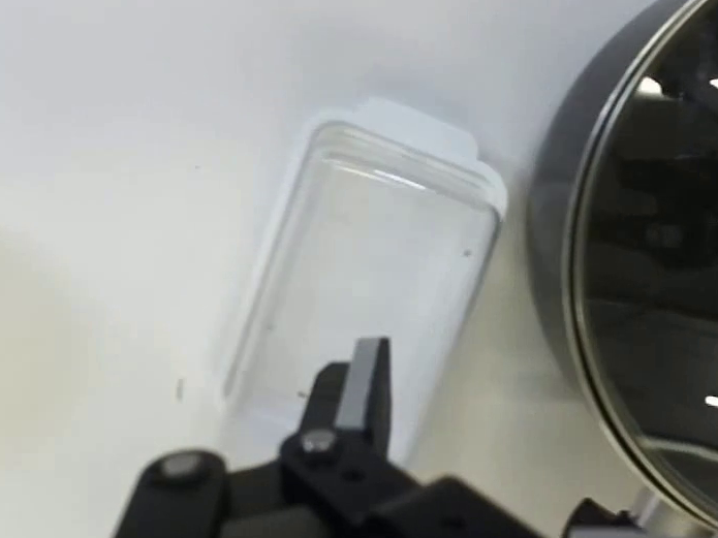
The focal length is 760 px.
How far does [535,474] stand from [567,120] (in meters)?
0.187

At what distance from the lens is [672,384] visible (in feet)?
0.891

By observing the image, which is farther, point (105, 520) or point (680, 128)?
point (105, 520)

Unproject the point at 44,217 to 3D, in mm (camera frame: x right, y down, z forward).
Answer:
(-144, -24, 373)

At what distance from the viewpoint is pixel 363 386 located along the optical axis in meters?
0.134

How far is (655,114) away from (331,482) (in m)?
0.202

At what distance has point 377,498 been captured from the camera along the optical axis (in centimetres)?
10.3

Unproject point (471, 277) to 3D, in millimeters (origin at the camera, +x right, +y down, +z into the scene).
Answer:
(56, 4, 370)

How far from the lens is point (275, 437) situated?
0.387 m

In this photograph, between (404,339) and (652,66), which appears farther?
(404,339)

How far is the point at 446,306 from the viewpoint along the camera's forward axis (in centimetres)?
37.3

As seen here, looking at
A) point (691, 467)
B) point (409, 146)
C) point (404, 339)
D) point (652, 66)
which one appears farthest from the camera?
point (404, 339)

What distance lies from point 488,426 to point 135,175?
8.34 inches

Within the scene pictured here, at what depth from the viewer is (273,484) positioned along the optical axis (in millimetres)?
114

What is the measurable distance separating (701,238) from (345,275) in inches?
6.75

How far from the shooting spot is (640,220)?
0.862 ft

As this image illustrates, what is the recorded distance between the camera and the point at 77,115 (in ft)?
1.196
